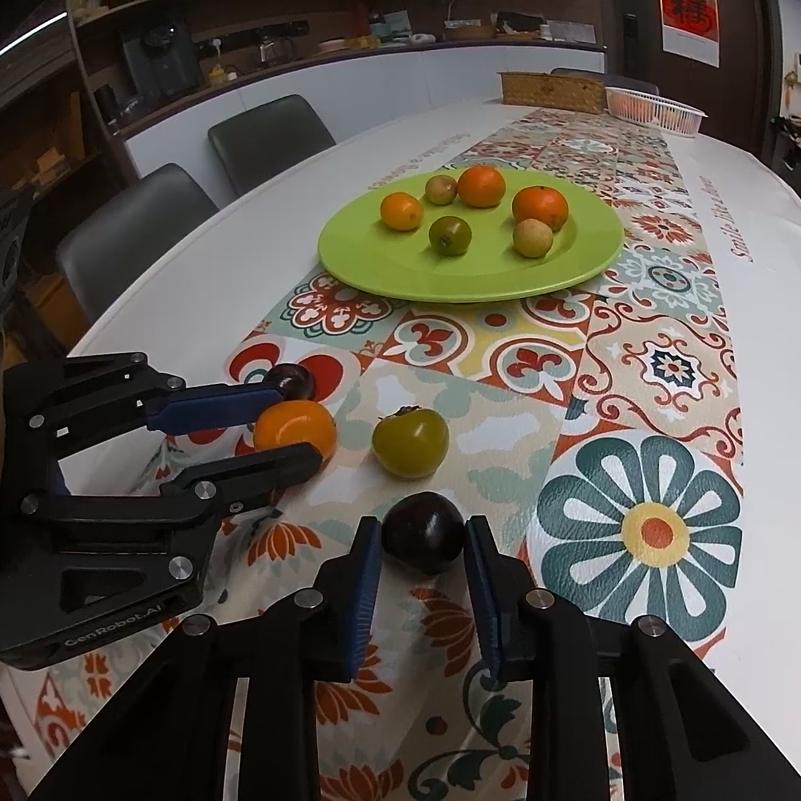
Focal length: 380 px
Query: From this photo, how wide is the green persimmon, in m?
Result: around 0.029 m
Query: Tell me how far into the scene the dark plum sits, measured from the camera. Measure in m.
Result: around 0.113 m
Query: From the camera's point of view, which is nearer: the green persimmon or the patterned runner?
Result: the green persimmon
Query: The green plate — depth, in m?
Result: around 0.184 m
